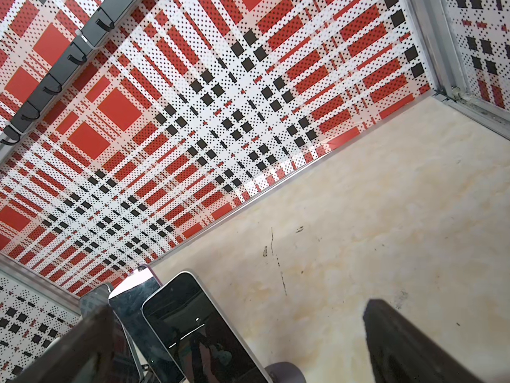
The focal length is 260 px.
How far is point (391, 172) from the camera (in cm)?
41.9
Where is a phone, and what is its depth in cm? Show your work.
Location: (216, 361)
Edge pixels: (180, 368), (233, 330)
Span in pixels = √((233 − 180)² + (368 − 330)²) = 65 px
True span ≈ 6.9 cm
Depth = focal length × true span / span in pixels = 260 × 6.9 / 65 = 27.6 cm
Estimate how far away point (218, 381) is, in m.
0.264
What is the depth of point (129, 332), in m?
0.359
